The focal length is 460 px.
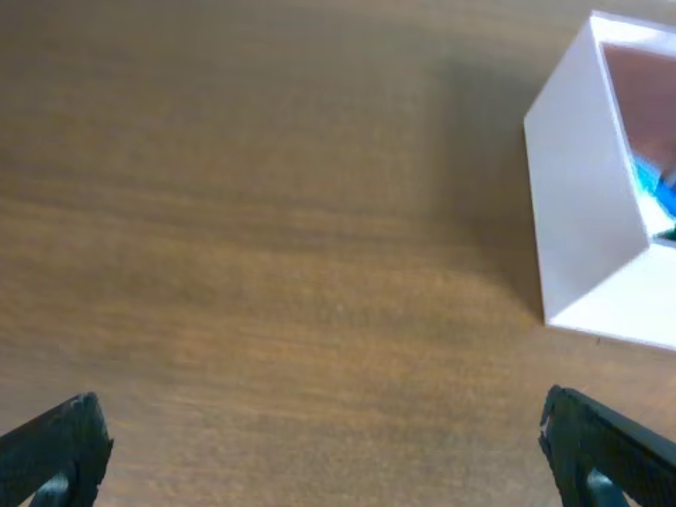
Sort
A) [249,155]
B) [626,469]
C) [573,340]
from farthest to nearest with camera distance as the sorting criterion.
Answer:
1. [249,155]
2. [573,340]
3. [626,469]

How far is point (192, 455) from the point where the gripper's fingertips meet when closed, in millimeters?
154

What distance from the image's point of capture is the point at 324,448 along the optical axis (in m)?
0.228

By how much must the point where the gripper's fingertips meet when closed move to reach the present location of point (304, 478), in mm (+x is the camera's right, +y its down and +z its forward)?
(-14, 75, 125)

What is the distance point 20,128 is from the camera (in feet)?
1.012

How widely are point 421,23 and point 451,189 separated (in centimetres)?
20.9

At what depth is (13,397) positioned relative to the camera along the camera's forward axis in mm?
220

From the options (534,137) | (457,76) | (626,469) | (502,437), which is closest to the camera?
(626,469)

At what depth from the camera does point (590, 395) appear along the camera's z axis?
263 mm

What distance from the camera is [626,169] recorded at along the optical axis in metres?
0.233

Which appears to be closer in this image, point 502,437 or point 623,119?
point 502,437

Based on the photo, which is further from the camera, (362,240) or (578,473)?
(362,240)

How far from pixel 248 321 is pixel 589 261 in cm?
19.1

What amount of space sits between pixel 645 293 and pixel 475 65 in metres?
0.268

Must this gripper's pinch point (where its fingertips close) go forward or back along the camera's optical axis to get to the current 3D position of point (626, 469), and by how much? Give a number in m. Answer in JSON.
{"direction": "back", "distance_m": 0.025}

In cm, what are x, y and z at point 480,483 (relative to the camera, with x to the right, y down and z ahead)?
(7.2, 11.6, 23.0)

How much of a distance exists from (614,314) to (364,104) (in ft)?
0.763

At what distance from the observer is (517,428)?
247 mm

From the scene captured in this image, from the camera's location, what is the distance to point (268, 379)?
243 millimetres

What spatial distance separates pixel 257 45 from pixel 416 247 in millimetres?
230

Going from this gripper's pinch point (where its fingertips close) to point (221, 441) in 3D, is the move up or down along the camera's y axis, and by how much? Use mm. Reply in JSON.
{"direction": "down", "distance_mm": 59}

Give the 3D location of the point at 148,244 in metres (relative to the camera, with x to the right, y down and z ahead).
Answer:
(-0.115, -0.006, 0.275)

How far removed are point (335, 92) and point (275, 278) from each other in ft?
0.587

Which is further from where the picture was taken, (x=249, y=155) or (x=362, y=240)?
(x=249, y=155)

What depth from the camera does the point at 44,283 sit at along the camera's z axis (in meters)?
0.253

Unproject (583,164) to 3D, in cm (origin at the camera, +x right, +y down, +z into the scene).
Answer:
(14.7, -5.4, 27.4)

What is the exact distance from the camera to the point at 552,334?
0.280m
